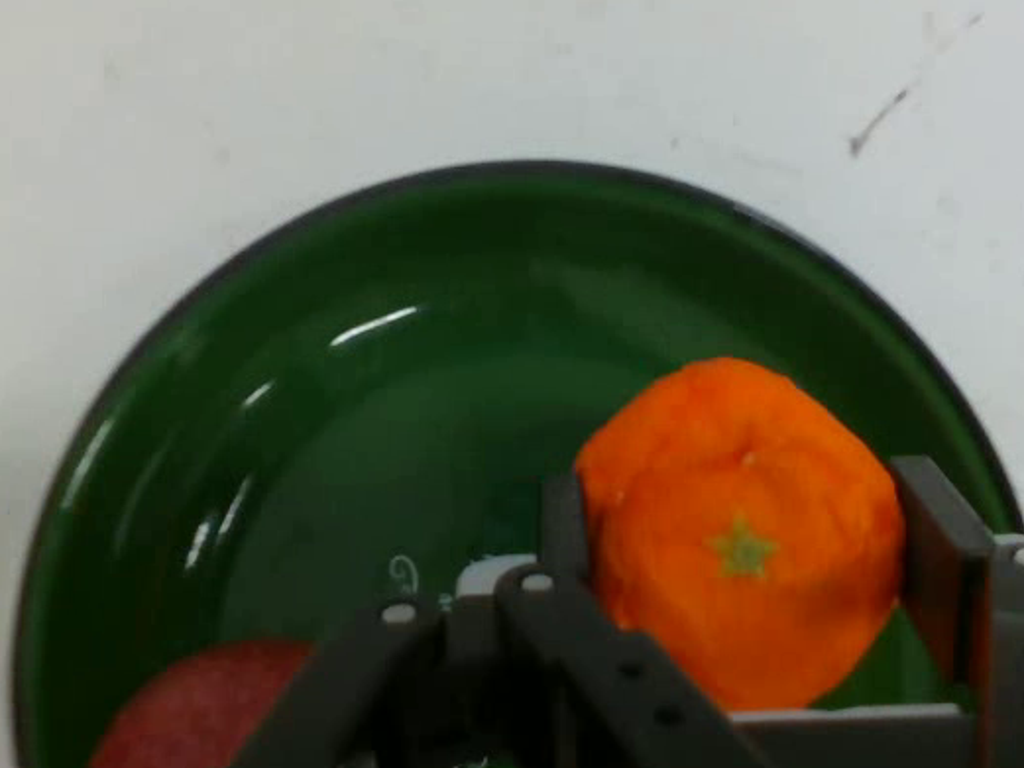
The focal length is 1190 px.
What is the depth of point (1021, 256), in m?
0.295
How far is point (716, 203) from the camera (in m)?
0.276
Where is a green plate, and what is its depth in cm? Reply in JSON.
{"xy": [333, 429], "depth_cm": 29.4}
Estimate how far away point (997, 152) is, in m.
0.300
